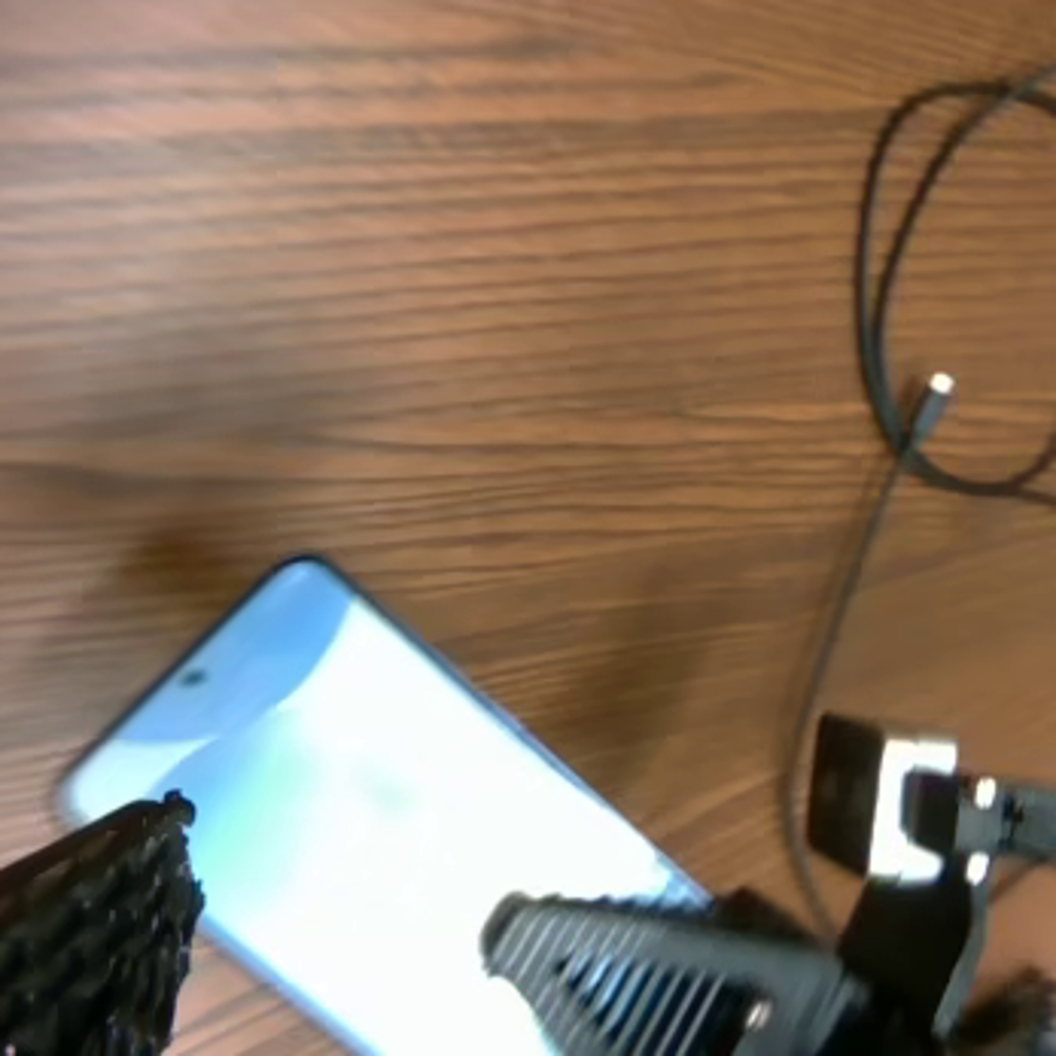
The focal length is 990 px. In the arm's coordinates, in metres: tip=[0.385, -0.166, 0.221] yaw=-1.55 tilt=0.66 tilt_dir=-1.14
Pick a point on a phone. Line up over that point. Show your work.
Phone: at (394, 811)
Where the gripper would land: (194, 487)
Gap right in the image ≈ 0.019 m
Gap up in the image ≈ -0.061 m
Image right, in the arm's axes = (cos(yaw), sin(yaw)) = (cos(-1.55), sin(-1.55)) = (0.021, -1.000)
Image up, in the arm's axes = (-sin(yaw), cos(yaw)) = (1.000, 0.021)
Move = gap right × image right + gap up × image up = 0.019 × (0.021, -1.000) + (-0.061) × (1.000, 0.021) = (-0.061, -0.020) m
Target = tip + move = (0.385, -0.166) + (-0.061, -0.020) = (0.324, -0.186) m
Length of the move = √((-0.061)² + (-0.020)²) = 0.064 m
Lined up to begin with (within 0.02 m)? 0.064 ≥ 0.02, so no
